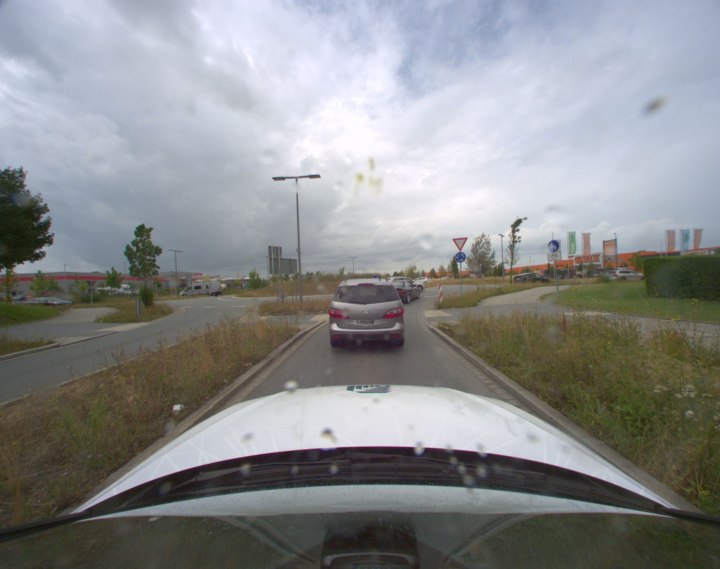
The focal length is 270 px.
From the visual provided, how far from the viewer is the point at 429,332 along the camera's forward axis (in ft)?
25.8

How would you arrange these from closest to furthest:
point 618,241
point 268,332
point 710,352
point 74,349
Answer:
point 710,352
point 268,332
point 74,349
point 618,241

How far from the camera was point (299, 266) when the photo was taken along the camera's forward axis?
14.3 meters

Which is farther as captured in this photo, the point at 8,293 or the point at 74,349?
the point at 8,293

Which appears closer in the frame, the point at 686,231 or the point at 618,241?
the point at 618,241

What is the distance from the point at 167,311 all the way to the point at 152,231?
24.3 ft

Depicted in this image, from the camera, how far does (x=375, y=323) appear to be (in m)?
5.79

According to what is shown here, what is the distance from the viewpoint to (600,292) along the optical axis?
1535cm

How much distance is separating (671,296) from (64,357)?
20279 mm

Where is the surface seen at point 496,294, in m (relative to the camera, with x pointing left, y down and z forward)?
(-8.84, 0.80, 18.08)

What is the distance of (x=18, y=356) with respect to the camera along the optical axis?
708 centimetres

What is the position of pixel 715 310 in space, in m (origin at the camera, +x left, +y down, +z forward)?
(-9.71, 0.76, 7.47)

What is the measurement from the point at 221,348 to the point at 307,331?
3.75m

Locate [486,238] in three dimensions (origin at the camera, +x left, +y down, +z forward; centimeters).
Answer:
(-2781, -999, 6158)

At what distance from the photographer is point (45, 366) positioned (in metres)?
5.86

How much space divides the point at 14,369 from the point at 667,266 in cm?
2040

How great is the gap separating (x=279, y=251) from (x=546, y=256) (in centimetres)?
1427

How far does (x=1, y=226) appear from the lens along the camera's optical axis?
12033 millimetres

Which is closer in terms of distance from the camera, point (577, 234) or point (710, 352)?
point (710, 352)

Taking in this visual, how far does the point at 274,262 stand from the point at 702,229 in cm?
8467

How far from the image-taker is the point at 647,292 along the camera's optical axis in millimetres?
12003

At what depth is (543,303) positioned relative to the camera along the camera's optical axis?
12.2 metres

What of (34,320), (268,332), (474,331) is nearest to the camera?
(474,331)
